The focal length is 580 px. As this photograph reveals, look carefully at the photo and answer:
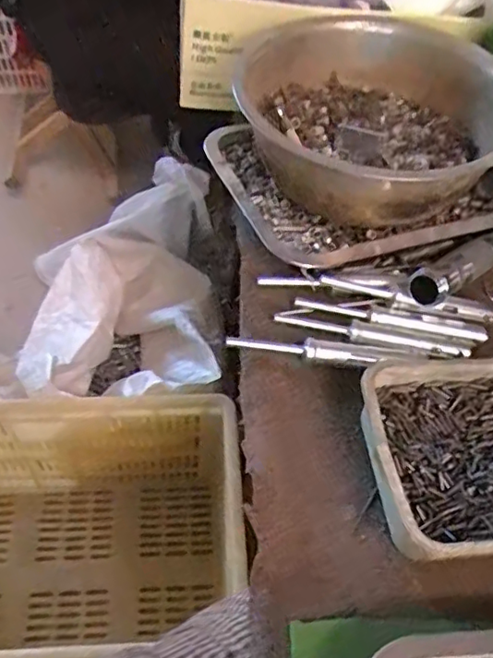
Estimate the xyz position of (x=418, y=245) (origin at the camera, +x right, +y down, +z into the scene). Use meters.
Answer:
(0.140, -0.068, 0.482)

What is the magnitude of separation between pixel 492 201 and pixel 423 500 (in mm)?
297

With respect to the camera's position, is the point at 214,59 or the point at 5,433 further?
the point at 5,433

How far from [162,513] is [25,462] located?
0.22 m

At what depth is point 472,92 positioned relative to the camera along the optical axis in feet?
1.64

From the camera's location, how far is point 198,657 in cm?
38.7

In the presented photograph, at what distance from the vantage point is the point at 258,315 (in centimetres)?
45.2

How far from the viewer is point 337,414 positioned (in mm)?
392

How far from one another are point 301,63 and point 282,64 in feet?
0.06

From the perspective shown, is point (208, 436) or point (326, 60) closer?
point (326, 60)

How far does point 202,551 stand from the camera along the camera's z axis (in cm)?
86.4

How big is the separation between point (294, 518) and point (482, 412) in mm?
147

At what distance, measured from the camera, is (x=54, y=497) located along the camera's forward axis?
0.90 meters

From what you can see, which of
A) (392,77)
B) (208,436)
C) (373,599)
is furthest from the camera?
(208,436)

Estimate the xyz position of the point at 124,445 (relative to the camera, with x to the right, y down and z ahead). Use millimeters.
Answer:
(-180, 171, 835)

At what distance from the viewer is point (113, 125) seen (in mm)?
1230

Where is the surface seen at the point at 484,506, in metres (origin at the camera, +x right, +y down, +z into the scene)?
(0.141, 0.105, 0.339)

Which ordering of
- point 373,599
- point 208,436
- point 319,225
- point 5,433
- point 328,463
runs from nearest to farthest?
point 373,599 → point 328,463 → point 319,225 → point 5,433 → point 208,436

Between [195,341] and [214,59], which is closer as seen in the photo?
[214,59]

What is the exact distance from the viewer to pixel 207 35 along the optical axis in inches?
20.90

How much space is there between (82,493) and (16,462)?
120 mm

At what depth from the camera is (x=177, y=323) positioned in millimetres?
864

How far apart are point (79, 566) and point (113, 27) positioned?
0.86 m
